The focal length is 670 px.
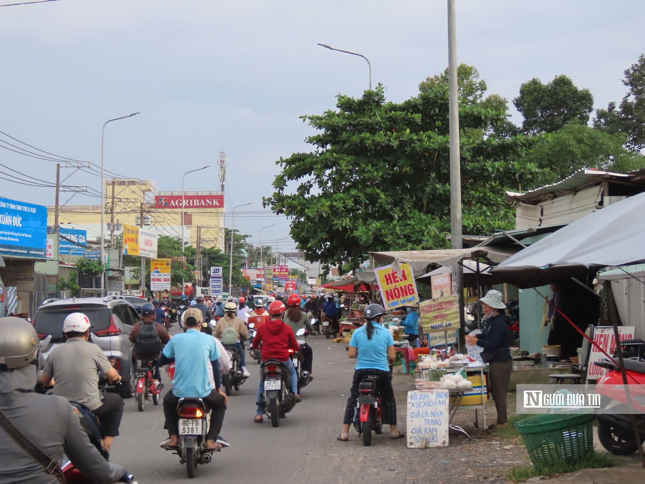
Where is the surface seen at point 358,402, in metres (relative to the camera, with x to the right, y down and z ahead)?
(0.45, 2.00, 8.41)

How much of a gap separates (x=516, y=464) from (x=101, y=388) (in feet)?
14.3

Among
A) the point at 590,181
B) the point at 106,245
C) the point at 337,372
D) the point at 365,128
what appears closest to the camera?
the point at 590,181

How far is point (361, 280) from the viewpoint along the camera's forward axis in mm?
20031

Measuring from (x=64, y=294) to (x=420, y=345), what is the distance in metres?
28.6

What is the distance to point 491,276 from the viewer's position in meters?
13.5

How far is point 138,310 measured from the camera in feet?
86.5

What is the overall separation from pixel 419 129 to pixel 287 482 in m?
16.8

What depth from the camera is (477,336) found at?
9344 mm

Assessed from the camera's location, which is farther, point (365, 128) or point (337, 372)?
point (365, 128)

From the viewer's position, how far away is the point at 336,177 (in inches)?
822

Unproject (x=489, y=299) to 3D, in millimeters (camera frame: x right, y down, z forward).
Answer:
(2190, 754, 8812)

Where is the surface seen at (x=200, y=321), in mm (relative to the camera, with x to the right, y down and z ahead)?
(-1441, 941, 7965)

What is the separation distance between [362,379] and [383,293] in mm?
4354

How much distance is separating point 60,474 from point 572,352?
1081cm

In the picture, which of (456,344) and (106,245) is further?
(106,245)

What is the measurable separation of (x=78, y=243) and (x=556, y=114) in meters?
35.2

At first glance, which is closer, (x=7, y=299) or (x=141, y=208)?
(x=7, y=299)

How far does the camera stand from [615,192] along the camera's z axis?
12023 millimetres

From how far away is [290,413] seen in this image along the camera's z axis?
36.7ft

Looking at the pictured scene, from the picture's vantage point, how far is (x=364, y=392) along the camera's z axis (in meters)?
8.36

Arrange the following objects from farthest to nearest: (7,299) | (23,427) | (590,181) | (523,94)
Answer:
(523,94) → (7,299) → (590,181) → (23,427)

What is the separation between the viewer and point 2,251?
30719 millimetres
